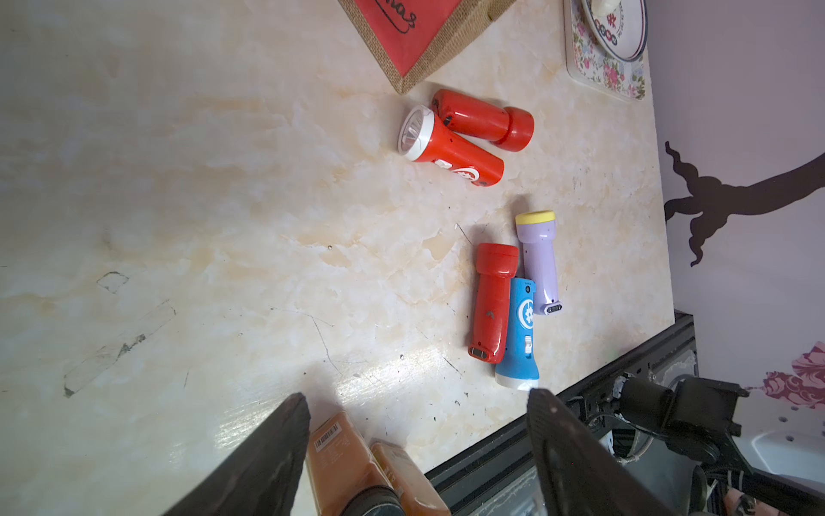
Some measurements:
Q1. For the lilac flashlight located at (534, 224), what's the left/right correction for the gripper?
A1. From here, 14.1 centimetres to the right.

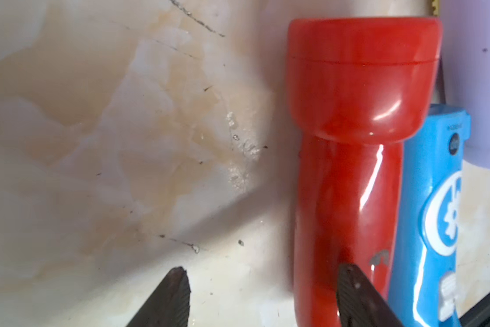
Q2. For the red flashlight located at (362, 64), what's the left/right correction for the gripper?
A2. From here, 2.7 centimetres to the right.

